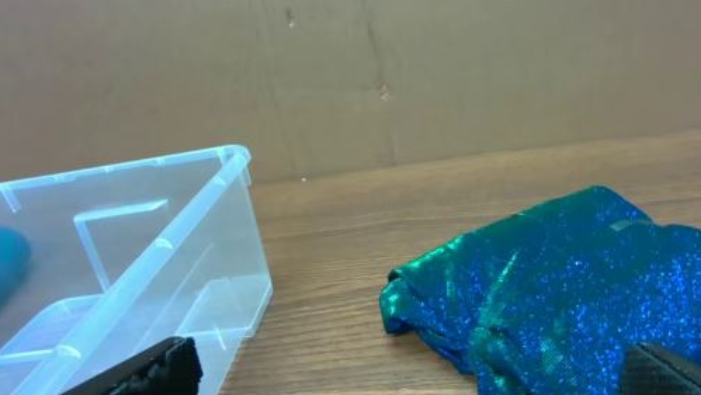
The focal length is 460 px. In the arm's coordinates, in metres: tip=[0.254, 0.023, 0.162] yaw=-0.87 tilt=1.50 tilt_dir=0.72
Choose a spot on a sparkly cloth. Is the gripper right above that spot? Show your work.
Sparkly cloth: pixel (568, 295)
Spot straight below the gripper: below the image
Offset right in the image ~ 0.078 m
Offset up in the image ~ 0.158 m
Image right, in the arm's axes = (cos(yaw), sin(yaw)) = (cos(-0.87), sin(-0.87)) = (0.645, -0.764)
Image up, in the arm's axes = (-sin(yaw), cos(yaw)) = (0.764, 0.645)
Move = offset right * image right + offset up * image up = 0.078 * (0.645, -0.764) + 0.158 * (0.764, 0.645) = (0.171, 0.042) m
New position = tip + move = (0.254, 0.023) + (0.171, 0.042) = (0.425, 0.065) m
Length of the move = sqrt(0.171**2 + 0.042**2) = 0.176 m
Lined up (within 0.02 m)? 0.176 >= 0.02, so no
